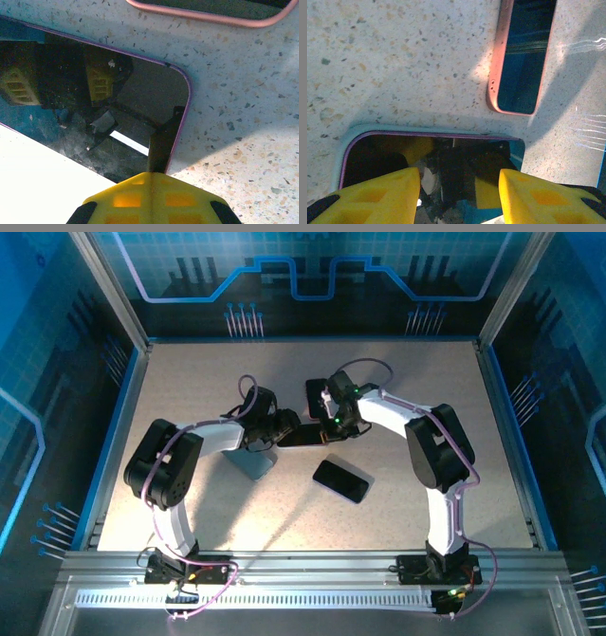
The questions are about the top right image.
### Can you tell if the point at (453, 197) is more than 5.1cm away from the camera? True or false?
true

### How far into the scene is the screen at (447, 154), counting from the camera? Use a full sentence.
From the lens, the screen at (447, 154) is about 10.9cm away.

### Does the camera see the point at (321, 22) from a shorter distance than the point at (595, 61)? True or false?
true

### Work out how far the point at (453, 197) is from the screen at (447, 154). Use a full sentence.
The direct distance between the point at (453, 197) and the screen at (447, 154) works out to 2.8cm.

### Tell me the distance between the point at (406, 170) and the point at (595, 61). Use a full sentence.
As the crow flies, the point at (406, 170) to the point at (595, 61) is 40.3cm.

### So is the point at (328, 12) further from the camera than 20cm, would you say? True or false?
false

### What's the length of the vector from the point at (342, 50) to the point at (328, 12)? Use a full sentence.
The point at (328, 12) lies at a distance from the point at (342, 50) of about 1.5cm.

### please estimate depth for the point at (342, 50)
Use a full sentence.
The photo places the point at (342, 50) at a depth of 8.2cm.

